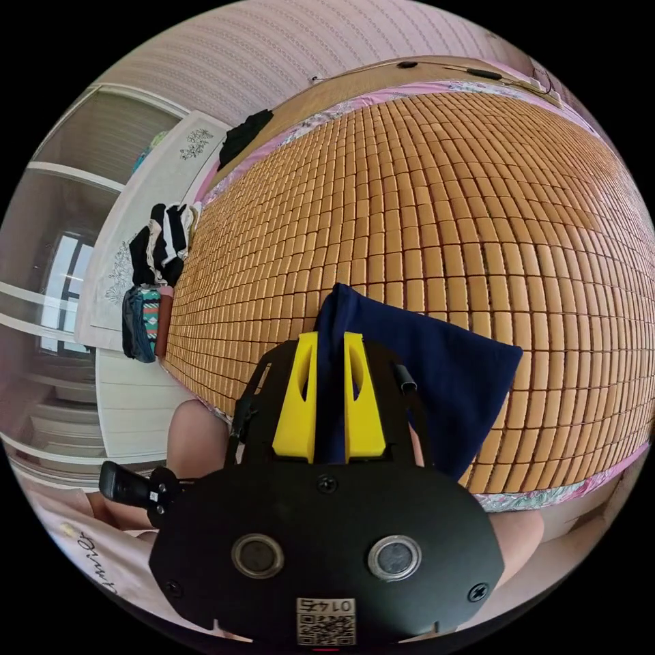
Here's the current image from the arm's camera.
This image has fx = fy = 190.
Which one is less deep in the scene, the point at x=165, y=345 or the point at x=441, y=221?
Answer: the point at x=441, y=221
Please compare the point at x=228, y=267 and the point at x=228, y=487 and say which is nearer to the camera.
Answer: the point at x=228, y=487
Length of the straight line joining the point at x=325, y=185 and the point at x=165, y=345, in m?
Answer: 0.866 m
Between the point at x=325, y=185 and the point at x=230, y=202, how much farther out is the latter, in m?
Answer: 0.229 m
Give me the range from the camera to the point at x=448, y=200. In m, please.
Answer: 0.189 m
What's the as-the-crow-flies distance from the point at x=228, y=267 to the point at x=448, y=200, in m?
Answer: 0.484 m
